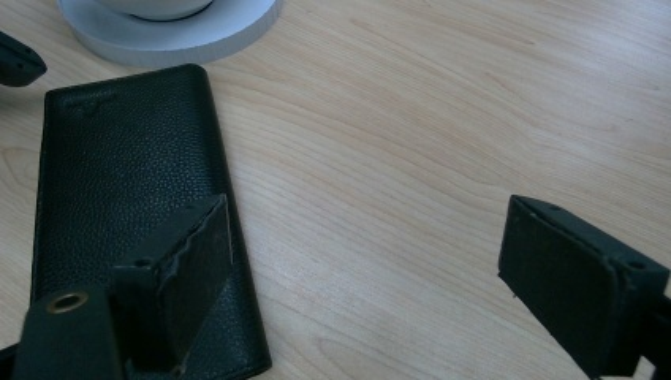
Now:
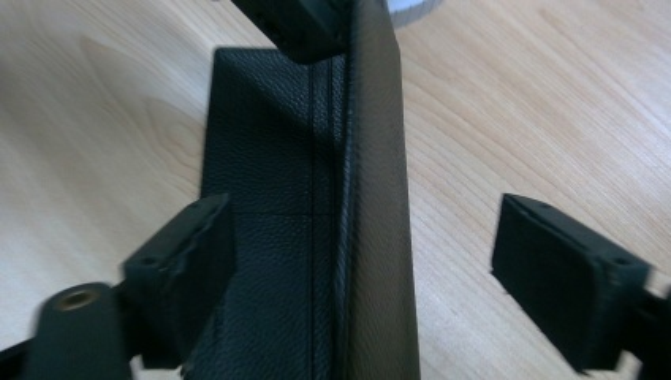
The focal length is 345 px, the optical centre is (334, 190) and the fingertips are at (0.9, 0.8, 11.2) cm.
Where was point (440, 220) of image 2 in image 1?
[304, 194]
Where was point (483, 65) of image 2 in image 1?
[311, 65]
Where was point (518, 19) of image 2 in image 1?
[334, 29]
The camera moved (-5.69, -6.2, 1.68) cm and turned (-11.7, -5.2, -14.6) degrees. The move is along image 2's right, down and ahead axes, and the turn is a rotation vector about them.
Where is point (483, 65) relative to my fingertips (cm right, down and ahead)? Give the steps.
Same point in image 1: (311, 65)
Lens distortion: small
Without the rotation = (311, 65) rotated by (11.7, 5.2, 14.6) degrees = (387, -20)
Parallax in x = 387 - 483 = -96 px
Pixels from centre = 387 - 334 = 53 px
Depth = (focal length * move right - pixels from centre * move ahead) / parallax = (345 * (-5.69) - 53 * 1.68) / (-96) = (-1963.05 - 89.04) / (-96) = -2052.09 / (-96) = 21.4 cm
Right of the camera ≈ 9.4 cm
Down from the camera ≈ -7.8 cm
From the fingertips = (right, down, depth) - fingertips = (9.4, -7.8, 21.4) - (0.9, 0.8, 11.2) = (8.5, -8.6, 10.2) cm
Between the fingers? no
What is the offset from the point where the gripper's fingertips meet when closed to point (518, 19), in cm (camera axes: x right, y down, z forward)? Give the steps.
Same point in image 1: (334, 29)
Lens distortion: small
Without the rotation = (334, 29) rotated by (11.7, 5.2, 14.6) degrees = (423, -58)
Parallax in x = 423 - 518 = -95 px
Pixels from centre = 423 - 334 = 89 px
Depth = (focal length * move right - pixels from centre * move ahead) / parallax = (345 * (-5.69) - 89 * 1.68) / (-95) = (-1963.05 - 149.52) / (-95) = -2112.57 / (-95) = 22.2 cm
Right of the camera ≈ 12.0 cm
Down from the camera ≈ -11.2 cm
From the fingertips = (right, down, depth) - fingertips = (12.0, -11.2, 22.2) - (0.9, 0.8, 11.2) = (11.1, -12.0, 11.0) cm
Between the fingers? no
